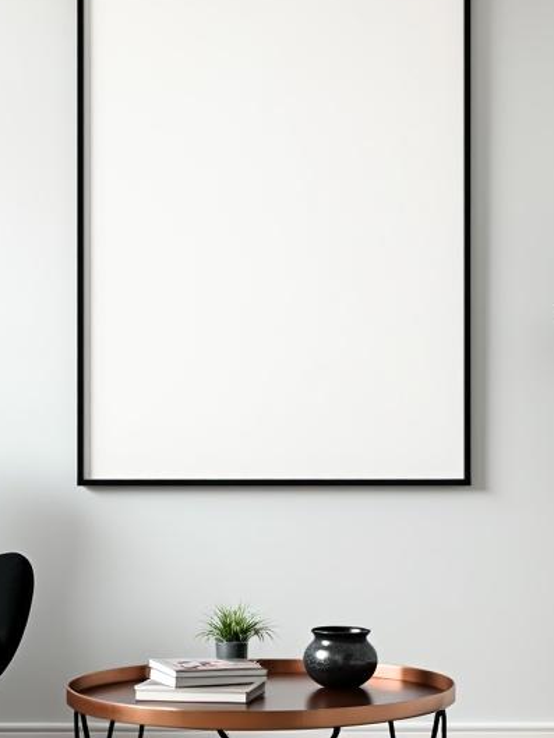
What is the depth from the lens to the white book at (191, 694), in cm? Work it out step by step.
Edges: (134, 691), (261, 693)
Real span across the view ≈ 26.1 cm
Span in the image = √((261 - 134)² + (693 - 691)²) = 127 px
Focal length ≈ 1350 px
Distance = focal length · real span / span in the image = 1350 · 26.1 / 127 = 277.4 cm
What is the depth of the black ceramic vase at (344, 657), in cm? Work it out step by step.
Edges: (301, 658), (378, 657)
Real span across the view ≈ 16.4 cm
Span in the image = √((378 - 301)² + (658 - 657)²) = 77 px
Distance = focal length · real span / span in the image = 1350 · 16.4 / 77 = 287.5 cm
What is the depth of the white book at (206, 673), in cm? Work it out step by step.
Edges: (148, 673), (266, 673)
Real span across the view ≈ 24.5 cm
Span in the image = 266 - 148 = 118 px
Distance = focal length · real span / span in the image = 1350 · 24.5 / 118 = 280.3 cm
